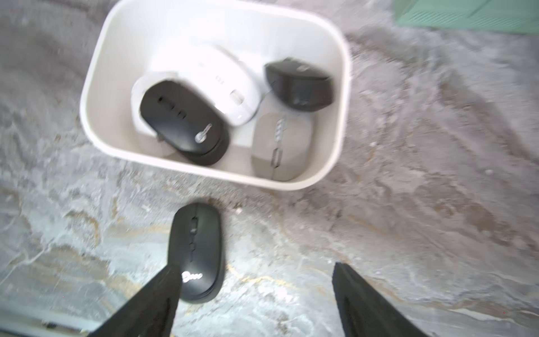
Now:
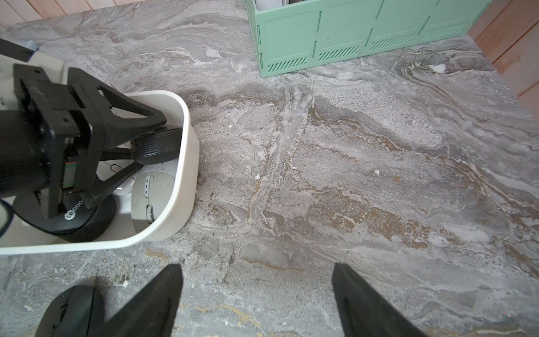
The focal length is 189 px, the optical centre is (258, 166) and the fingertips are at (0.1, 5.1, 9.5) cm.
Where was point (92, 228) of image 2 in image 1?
[214, 154]
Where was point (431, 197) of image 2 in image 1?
[529, 207]
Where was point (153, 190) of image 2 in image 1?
[286, 136]
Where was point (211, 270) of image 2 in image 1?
[319, 218]
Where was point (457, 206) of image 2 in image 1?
out of view
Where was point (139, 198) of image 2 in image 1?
[267, 139]
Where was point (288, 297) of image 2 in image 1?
[384, 255]
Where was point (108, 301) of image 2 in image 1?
[223, 221]
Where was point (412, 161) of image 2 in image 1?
[525, 171]
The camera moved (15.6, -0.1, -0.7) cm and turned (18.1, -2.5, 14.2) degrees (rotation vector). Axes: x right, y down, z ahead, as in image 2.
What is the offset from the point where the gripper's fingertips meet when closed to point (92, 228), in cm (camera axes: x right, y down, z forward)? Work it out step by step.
In image 1: (214, 154)
Lens distortion: small
With the camera's turn undone = (214, 154) rotated by (-18.1, 2.5, -14.2) degrees = (227, 225)
Shift in x = 227 − 92 = 135 px
Pixels from centre = 227 − 258 = -31 px
Depth = (focal length × move right − pixels from centre × move ahead) / shift = (189 × 15.6 − (-31) × (-0.7)) / 135 = (2948.4 − 21.7) / 135 = 2926.7 / 135 = 21.7 cm
Right of the camera ≈ -19.1 cm
Down from the camera ≈ 6.7 cm
From the fingertips = (right, down, depth) − fingertips = (-19.1, 6.7, 21.7) − (0.1, 5.1, 9.5) = (-19.2, 1.6, 12.2) cm
Between the fingers? no
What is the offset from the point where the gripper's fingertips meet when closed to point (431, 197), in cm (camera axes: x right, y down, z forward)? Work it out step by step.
In image 1: (529, 207)
Lens distortion: small
With the camera's turn undone = (529, 207) rotated by (-18.1, 2.5, -14.2) degrees = (586, 198)
Shift in x = 586 − 431 = 155 px
Pixels from centre = 586 − 258 = 328 px
Depth = (focal length × move right − pixels from centre × move ahead) / shift = (189 × 15.6 − 328 × (-0.7)) / 155 = (2948.4 − (-229.6)) / 155 = 3178 / 155 = 20.5 cm
Right of the camera ≈ 18.9 cm
Down from the camera ≈ 3.2 cm
From the fingertips = (right, down, depth) − fingertips = (18.9, 3.2, 20.5) − (0.1, 5.1, 9.5) = (18.8, -1.9, 11.0) cm
Between the fingers? no
